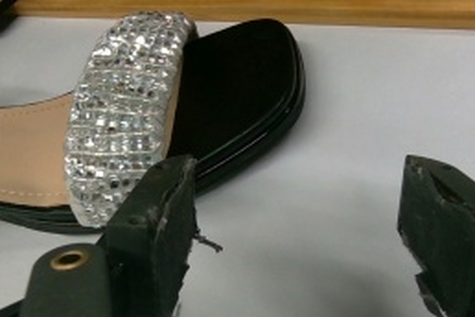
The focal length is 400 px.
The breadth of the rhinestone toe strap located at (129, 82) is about 3 centimetres.
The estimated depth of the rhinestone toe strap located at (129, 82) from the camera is 13 centimetres.
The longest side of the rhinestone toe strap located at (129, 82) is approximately 8 centimetres.
